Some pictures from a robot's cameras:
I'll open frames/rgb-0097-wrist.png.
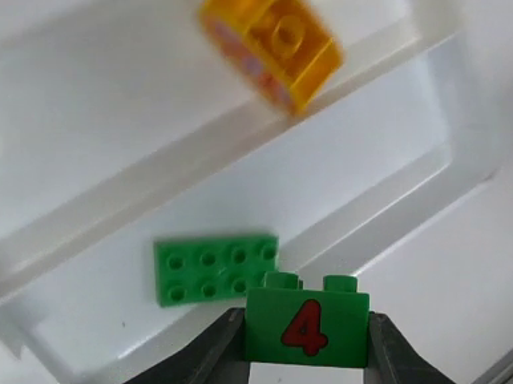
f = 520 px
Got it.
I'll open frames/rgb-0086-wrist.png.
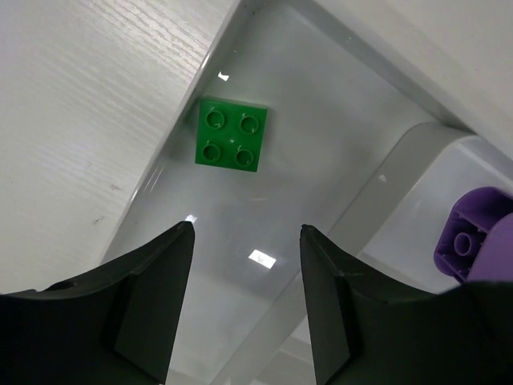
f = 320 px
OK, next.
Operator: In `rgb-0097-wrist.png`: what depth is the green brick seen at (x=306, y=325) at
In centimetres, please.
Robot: approximately 12.9 centimeters
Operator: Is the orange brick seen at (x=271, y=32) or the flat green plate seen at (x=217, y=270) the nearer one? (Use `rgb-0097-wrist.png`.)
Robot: the orange brick
